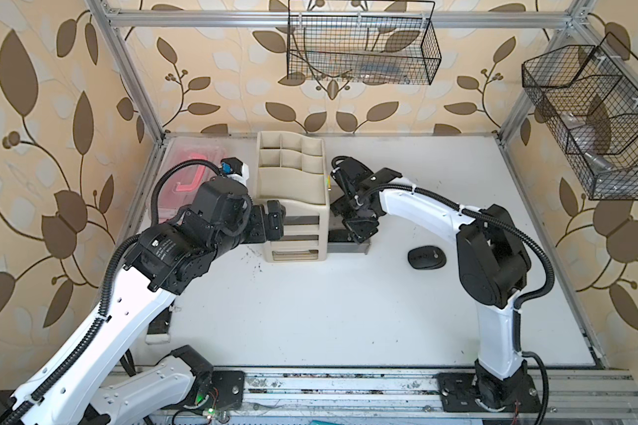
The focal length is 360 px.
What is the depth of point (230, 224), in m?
0.510
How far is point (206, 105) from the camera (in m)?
1.167
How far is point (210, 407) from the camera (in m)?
0.724
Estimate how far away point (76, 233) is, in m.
0.852
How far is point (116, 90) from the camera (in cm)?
107.0
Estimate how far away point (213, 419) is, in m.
0.714
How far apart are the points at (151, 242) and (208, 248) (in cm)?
7.2
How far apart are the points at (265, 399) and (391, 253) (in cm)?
44.5
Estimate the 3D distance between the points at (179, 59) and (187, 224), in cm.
71.7
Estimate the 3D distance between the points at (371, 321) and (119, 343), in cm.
58.5
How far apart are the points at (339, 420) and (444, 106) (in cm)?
93.0
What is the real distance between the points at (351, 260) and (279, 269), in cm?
18.6
